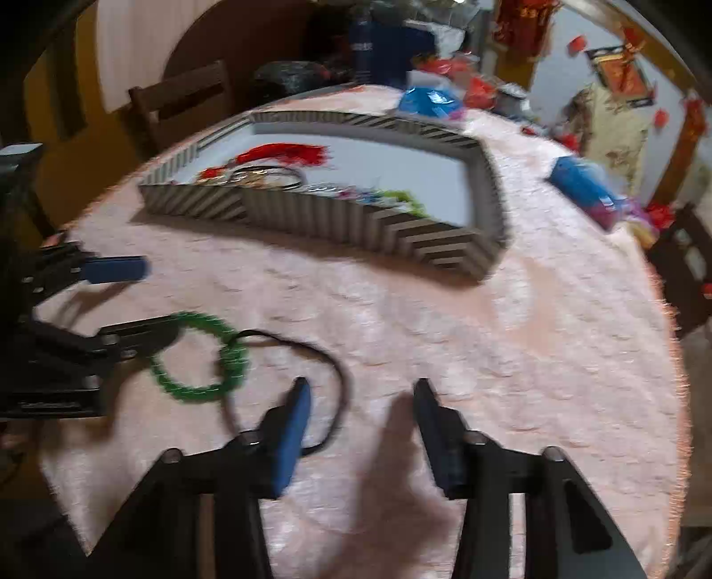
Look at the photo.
For this image, determine the depth of the surface at x=319, y=458. In metres, please. Answer: It's about 0.11 meters away.
Distance, the surface at x=543, y=312 to the surface at x=319, y=458 (metres)? Answer: That's roughly 0.17 meters.
The surface at x=196, y=256 and the surface at x=295, y=116: which is further from the camera? Answer: The surface at x=295, y=116.
